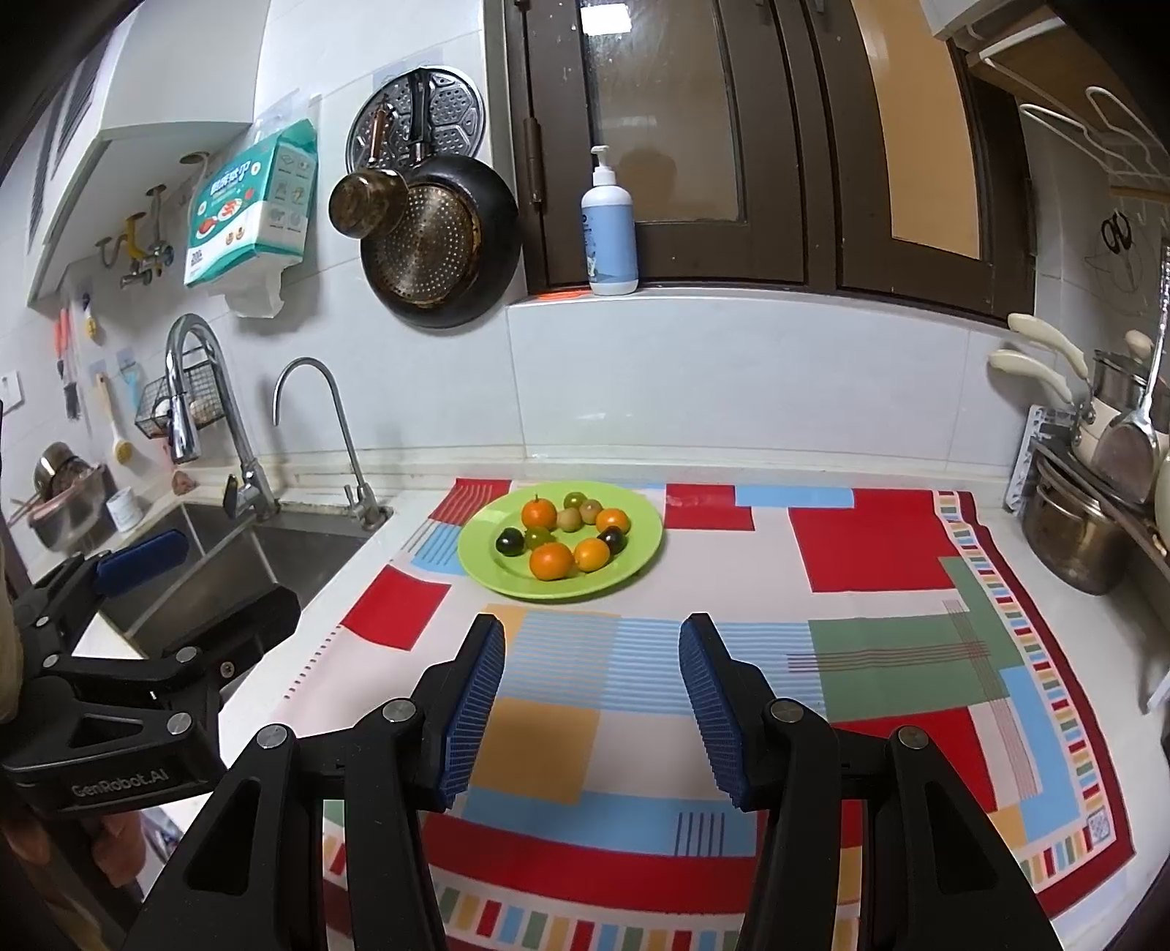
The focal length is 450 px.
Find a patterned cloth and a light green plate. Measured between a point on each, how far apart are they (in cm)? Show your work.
Patterned cloth: pixel (879, 609), depth ≈ 35.7 cm
Light green plate: pixel (502, 573), depth ≈ 44.1 cm
Gap across the image ≈ 36.4 cm
Depth gap = 44.1 − 35.7 = 8.4 cm
Straight-line distance = √(gap across the image² + depth gap²) = √(36.4² + 8.4²) = 37.4 cm
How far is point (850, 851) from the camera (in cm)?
17.8
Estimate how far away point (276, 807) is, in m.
0.046
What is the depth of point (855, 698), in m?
0.281
